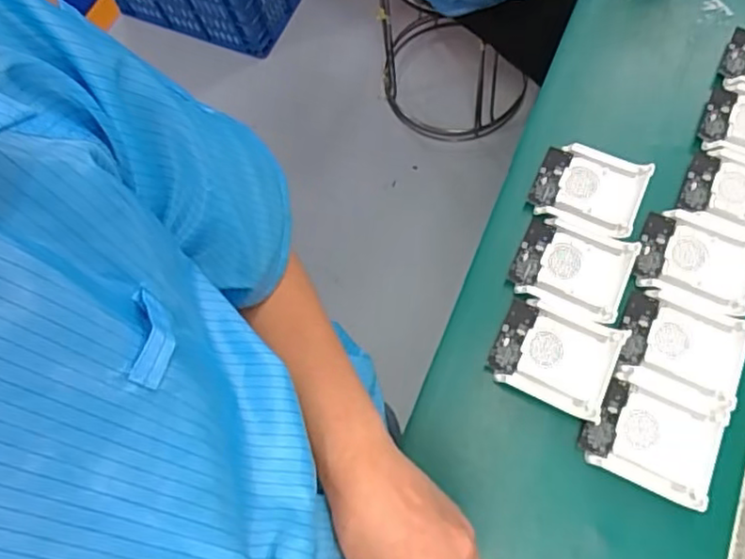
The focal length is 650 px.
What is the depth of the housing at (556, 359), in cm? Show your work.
Opposite edges: (496, 337), (612, 377)
Actual span ≈ 11.8 cm
Span in pixels = √((612 - 496)² + (377 - 337)²) = 123 px
Depth = focal length × actual span / span in pixels = 650 × 11.8 / 123 = 62.4 cm
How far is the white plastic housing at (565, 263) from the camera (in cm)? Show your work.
Opposite edges: (517, 248), (627, 285)
Actual span ≈ 11.8 cm
Span in pixels = √((627 - 517)² + (285 - 248)²) = 116 px
Depth = focal length × actual span / span in pixels = 650 × 11.8 / 116 = 66.1 cm
